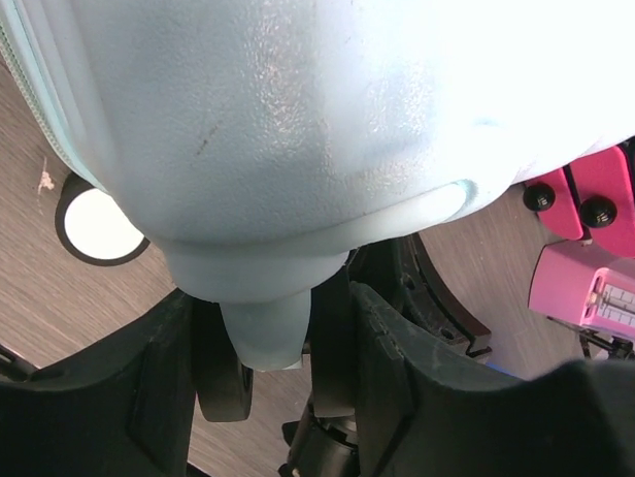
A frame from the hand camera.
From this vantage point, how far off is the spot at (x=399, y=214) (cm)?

Roughly 9.6 centimeters.

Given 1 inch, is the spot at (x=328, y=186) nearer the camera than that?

No.

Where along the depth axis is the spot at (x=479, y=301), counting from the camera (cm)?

It's about 56.3 centimeters away.

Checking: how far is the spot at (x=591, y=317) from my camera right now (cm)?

About 57.7 centimeters.

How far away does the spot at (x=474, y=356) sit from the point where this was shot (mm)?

Looks like 249 millimeters.

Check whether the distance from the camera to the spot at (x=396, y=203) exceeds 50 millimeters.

Yes.

